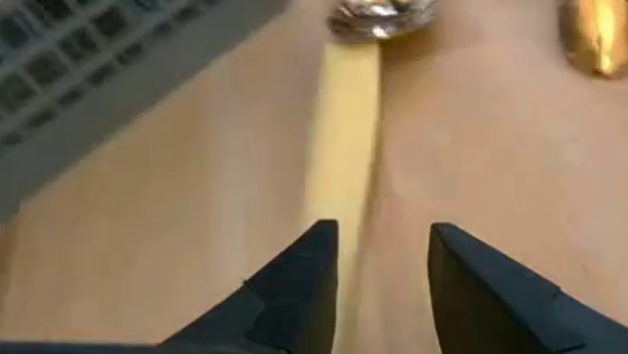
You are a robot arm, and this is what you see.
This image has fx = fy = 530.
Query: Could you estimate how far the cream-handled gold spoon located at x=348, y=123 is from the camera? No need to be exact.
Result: 15 cm
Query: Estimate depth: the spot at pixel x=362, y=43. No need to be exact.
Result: 17 cm
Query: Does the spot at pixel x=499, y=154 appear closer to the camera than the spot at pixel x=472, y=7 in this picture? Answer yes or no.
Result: yes
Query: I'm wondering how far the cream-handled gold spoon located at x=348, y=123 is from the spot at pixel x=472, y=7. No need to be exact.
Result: 7 cm
